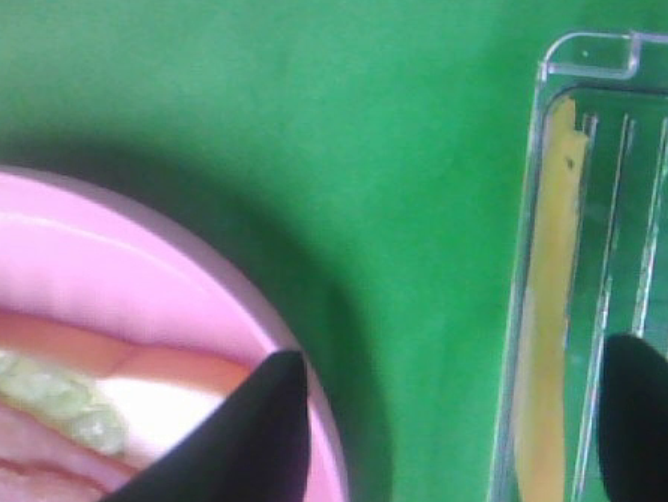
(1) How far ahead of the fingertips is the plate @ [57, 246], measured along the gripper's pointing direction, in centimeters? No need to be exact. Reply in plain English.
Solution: Counting only the direction the gripper points, the plate @ [57, 246] is ahead of the jaw tips by 11 centimeters.
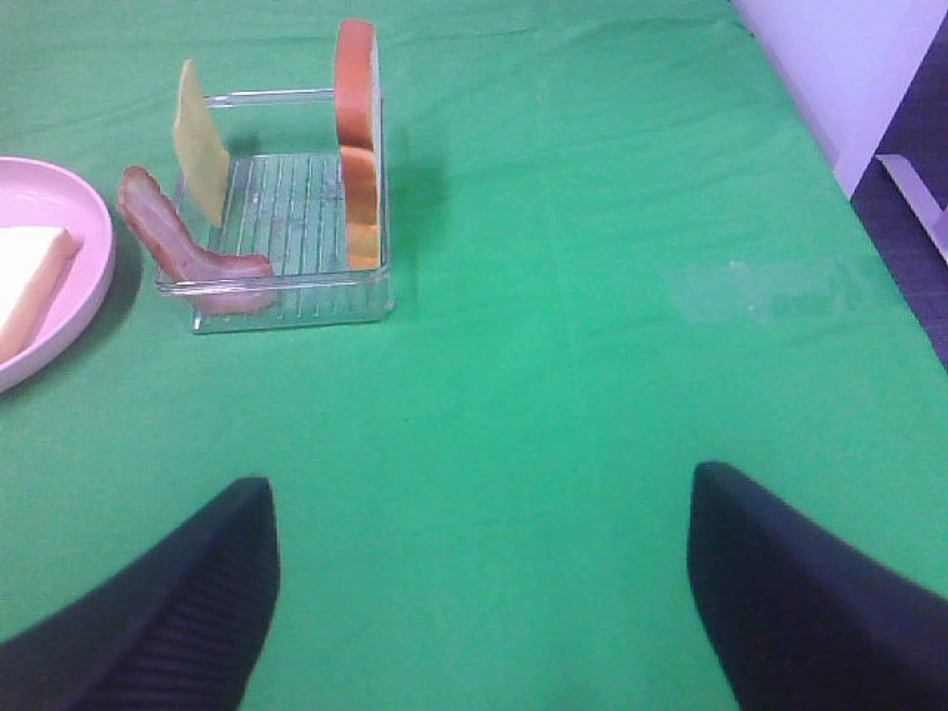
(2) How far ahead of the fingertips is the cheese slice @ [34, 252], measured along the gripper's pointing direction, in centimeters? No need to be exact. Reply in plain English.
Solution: Counting only the direction the gripper points, the cheese slice @ [34, 252] is ahead of the jaw tips by 36 centimeters.
